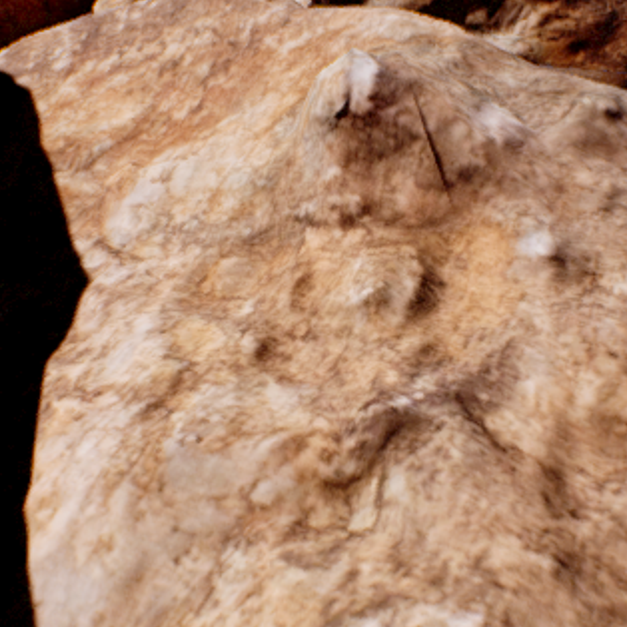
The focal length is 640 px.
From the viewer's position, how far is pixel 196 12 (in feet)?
64.1

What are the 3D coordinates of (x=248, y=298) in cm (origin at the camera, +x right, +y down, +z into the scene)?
(-128, -32, 1302)

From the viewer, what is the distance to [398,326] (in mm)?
11383

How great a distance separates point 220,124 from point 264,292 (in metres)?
6.24

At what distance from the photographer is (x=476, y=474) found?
29.0 feet

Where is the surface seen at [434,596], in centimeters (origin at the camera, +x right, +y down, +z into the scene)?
(144, 331, 755)

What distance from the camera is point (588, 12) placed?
37849mm

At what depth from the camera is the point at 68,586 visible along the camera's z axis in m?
9.27

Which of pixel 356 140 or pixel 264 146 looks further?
pixel 264 146

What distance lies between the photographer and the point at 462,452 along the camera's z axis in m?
9.10

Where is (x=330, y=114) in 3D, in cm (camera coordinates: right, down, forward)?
(38, -420, 1334)

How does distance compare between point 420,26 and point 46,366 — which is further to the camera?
point 420,26

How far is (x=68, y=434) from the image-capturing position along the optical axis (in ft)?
36.1

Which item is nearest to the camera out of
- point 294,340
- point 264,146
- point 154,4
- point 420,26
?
point 294,340

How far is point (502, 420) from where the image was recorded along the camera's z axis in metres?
9.62

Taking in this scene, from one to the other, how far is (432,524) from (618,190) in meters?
7.99

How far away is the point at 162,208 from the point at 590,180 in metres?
9.78

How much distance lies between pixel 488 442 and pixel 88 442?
638 cm

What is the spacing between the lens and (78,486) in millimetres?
10093

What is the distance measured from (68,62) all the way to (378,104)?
40.5 feet

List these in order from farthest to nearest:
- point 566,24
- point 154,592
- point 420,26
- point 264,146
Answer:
point 566,24 → point 420,26 → point 264,146 → point 154,592

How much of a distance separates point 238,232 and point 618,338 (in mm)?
8059

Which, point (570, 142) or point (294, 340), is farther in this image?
point (570, 142)
